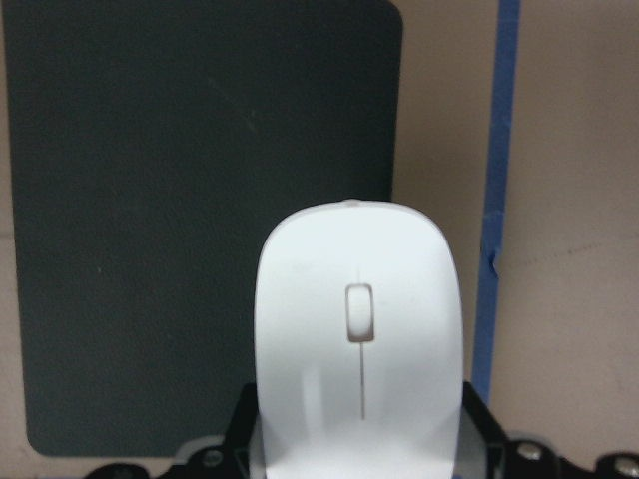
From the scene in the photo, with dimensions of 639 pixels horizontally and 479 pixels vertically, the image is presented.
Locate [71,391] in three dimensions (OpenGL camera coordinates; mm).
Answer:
(-115, -70, -213)

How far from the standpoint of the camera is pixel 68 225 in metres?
0.202

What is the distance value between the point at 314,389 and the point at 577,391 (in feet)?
0.556

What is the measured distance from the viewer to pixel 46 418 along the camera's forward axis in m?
0.215

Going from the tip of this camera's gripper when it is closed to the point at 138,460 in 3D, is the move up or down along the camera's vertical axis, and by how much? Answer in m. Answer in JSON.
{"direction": "down", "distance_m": 0.048}

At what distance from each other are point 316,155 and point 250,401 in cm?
10.9

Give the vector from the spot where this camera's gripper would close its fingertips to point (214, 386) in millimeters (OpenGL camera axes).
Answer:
(-62, -11, -56)

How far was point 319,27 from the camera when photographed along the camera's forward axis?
19.8 centimetres

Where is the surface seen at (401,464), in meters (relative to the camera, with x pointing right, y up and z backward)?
(0.023, -0.065, -0.134)

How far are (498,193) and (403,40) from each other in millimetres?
81

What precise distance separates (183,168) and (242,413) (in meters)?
0.112

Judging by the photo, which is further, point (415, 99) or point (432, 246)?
point (415, 99)

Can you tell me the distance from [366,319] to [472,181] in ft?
0.374

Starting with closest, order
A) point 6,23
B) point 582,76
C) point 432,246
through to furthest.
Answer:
point 432,246 → point 6,23 → point 582,76

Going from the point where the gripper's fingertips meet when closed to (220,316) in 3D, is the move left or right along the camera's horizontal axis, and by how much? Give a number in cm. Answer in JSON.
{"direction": "left", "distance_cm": 5.8}

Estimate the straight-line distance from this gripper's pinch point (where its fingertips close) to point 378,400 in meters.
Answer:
0.033

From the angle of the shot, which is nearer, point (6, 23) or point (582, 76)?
point (6, 23)

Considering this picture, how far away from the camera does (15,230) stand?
0.659ft

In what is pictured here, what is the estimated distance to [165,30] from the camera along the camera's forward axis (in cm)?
19.3

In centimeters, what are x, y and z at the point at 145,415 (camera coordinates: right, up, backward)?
(-8.2, -8.2, -21.7)

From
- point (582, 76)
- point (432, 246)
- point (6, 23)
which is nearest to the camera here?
point (432, 246)

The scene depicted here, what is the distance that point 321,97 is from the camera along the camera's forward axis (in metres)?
0.202

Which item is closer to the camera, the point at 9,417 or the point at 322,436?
the point at 322,436

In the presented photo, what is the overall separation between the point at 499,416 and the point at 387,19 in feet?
0.641

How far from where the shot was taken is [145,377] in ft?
0.701

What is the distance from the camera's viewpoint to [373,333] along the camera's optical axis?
12.7 centimetres

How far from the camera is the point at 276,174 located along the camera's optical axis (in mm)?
204
